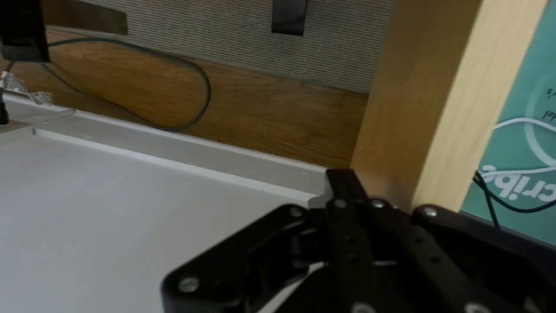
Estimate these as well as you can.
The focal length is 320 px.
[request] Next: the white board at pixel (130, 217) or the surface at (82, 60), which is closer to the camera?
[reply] Closer: the white board at pixel (130, 217)
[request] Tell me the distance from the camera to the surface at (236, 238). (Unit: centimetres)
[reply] The surface at (236, 238) sits about 10.4 centimeters away.
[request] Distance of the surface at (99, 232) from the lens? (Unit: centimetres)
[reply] Somewhere near 53.0 centimeters.
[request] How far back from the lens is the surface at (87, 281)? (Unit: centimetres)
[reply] Approximately 44.7 centimeters.
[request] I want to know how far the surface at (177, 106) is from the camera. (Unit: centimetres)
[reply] Depth: 87.1 centimeters.
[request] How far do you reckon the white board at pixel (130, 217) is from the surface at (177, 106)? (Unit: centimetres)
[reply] The distance is about 38.6 centimeters.
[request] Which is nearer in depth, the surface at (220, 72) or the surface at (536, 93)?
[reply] The surface at (536, 93) is closest.
